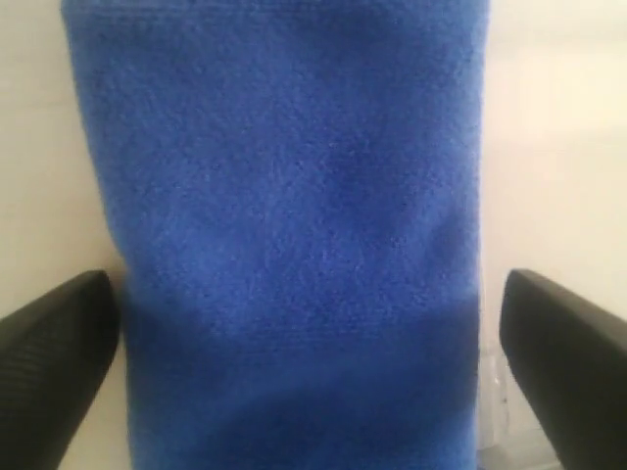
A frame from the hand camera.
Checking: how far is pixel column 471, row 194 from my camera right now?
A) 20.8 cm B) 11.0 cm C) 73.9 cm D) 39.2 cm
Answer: B
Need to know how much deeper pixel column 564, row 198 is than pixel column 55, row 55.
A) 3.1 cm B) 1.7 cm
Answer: A
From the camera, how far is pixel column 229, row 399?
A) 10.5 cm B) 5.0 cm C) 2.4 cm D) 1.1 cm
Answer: A
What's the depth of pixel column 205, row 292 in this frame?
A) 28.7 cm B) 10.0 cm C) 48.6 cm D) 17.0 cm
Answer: B
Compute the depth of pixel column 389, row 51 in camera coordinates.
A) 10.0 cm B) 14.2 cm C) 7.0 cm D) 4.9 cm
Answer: A
